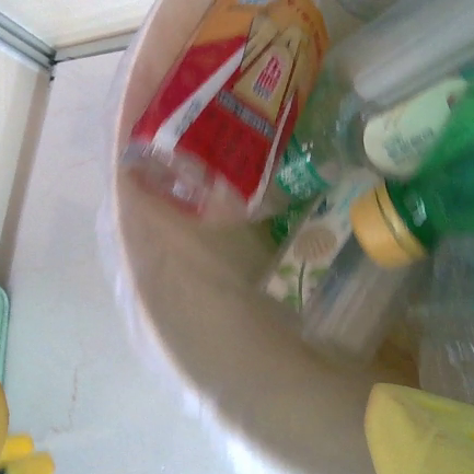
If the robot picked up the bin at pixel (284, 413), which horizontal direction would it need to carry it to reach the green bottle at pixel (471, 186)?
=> Right.
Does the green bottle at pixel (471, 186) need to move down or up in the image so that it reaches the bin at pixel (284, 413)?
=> Down.
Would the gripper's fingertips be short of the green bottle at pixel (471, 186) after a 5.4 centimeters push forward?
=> Yep.
